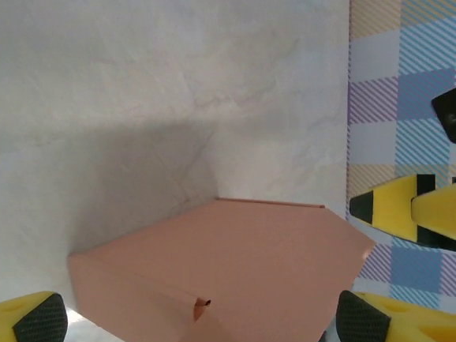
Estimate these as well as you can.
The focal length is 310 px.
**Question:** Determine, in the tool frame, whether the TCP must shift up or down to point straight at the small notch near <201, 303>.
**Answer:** down

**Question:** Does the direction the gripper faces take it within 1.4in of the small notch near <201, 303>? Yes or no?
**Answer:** yes

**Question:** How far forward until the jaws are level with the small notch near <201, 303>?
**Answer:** approx. 2.6cm

